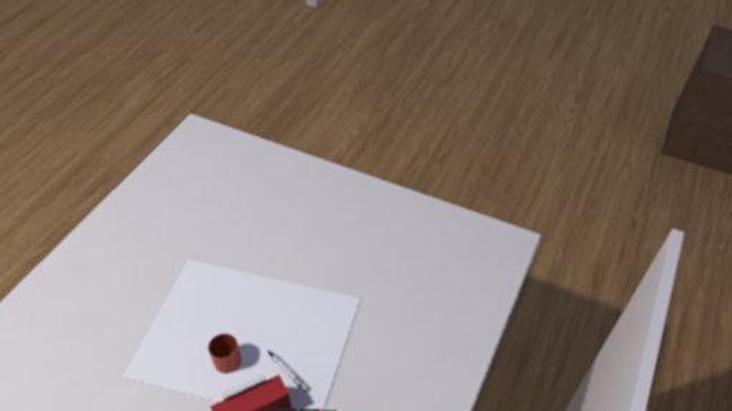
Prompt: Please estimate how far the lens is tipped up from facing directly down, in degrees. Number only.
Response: 43

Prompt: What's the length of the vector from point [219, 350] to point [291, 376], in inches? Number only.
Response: 5.3

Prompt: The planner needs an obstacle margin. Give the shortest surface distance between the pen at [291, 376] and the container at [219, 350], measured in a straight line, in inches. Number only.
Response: 1.7

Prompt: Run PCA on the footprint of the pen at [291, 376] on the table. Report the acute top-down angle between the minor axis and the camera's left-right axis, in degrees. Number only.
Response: 44

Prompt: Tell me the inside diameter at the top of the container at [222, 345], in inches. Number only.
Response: 1.8

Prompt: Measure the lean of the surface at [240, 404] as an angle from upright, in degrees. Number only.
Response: 90

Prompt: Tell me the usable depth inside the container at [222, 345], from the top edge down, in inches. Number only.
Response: 1.9

